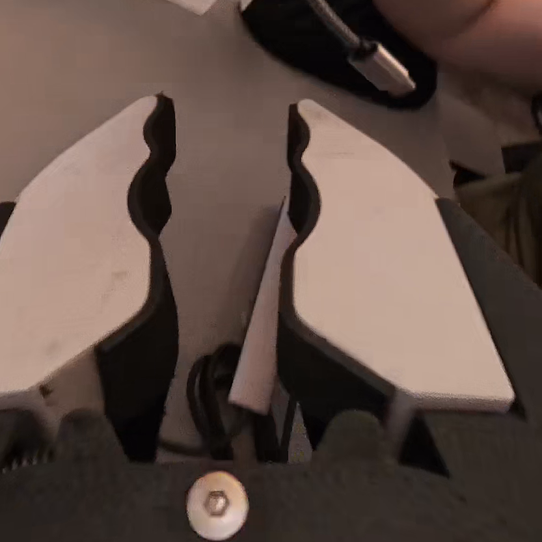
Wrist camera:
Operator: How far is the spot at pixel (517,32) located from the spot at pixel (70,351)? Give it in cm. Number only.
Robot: 38
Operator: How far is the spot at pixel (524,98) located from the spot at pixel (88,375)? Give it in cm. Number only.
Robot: 209
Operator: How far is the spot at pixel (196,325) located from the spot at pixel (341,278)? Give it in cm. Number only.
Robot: 21
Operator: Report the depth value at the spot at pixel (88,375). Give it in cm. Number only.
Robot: 7
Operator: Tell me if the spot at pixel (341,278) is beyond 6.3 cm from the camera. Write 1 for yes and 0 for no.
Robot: 1
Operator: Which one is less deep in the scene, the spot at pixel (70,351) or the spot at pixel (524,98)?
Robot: spot at pixel (70,351)
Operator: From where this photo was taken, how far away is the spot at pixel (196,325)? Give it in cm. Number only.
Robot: 29
